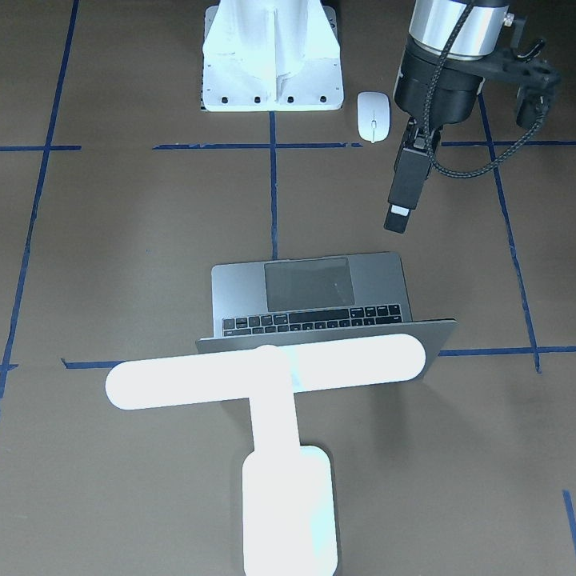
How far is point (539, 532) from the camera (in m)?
0.747
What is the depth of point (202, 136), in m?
1.004
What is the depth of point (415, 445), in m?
0.791
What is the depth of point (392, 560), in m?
0.728
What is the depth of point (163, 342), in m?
0.840
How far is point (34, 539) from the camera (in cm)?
72.2
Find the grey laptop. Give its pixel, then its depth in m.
(260, 304), 0.860 m
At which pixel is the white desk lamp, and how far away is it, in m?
(290, 490), 0.435 m
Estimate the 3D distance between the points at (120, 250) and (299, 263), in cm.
29.1
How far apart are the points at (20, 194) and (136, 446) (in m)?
0.478
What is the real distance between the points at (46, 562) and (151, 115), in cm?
74.0
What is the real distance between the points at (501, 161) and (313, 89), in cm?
37.4
